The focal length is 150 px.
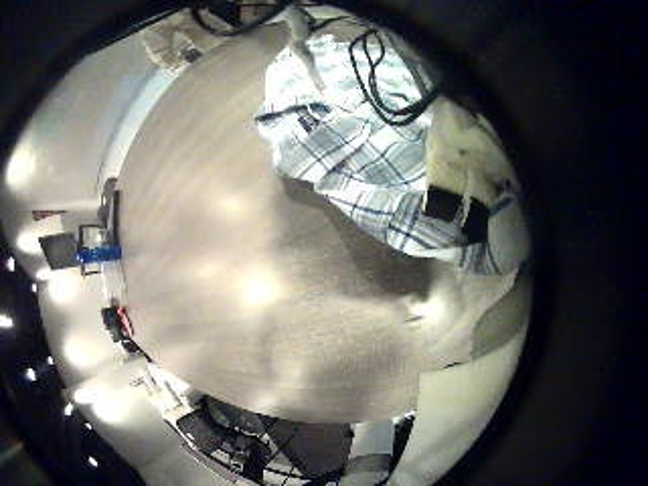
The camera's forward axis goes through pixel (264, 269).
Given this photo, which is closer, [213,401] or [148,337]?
[148,337]

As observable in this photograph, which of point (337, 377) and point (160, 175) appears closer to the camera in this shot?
point (337, 377)

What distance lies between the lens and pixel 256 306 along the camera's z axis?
0.208m

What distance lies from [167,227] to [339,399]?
0.458m

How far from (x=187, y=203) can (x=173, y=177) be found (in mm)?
101

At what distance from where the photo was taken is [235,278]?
218 mm

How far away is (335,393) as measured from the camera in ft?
0.543

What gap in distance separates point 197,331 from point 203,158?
0.339m

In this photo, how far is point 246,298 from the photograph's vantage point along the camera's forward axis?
0.214 metres

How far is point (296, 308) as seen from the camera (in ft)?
0.586

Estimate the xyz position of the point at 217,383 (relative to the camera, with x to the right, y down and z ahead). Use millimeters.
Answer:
(-110, 274, 300)

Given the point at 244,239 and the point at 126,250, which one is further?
the point at 126,250

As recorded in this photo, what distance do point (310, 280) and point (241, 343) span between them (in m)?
0.157

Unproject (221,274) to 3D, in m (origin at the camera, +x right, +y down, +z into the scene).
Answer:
(-0.066, 0.008, 0.231)

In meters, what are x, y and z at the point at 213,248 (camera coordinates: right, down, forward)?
(-0.079, -0.034, 0.232)

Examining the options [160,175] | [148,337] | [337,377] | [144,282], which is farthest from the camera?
[148,337]

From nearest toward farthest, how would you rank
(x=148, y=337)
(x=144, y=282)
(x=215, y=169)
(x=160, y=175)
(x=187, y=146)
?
(x=215, y=169) < (x=187, y=146) < (x=160, y=175) < (x=144, y=282) < (x=148, y=337)

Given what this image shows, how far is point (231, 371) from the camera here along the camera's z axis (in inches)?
10.31

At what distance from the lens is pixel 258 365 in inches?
8.83

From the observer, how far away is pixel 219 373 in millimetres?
285

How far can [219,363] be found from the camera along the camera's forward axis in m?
0.276

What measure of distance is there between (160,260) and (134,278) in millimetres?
309

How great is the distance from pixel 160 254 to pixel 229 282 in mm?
234
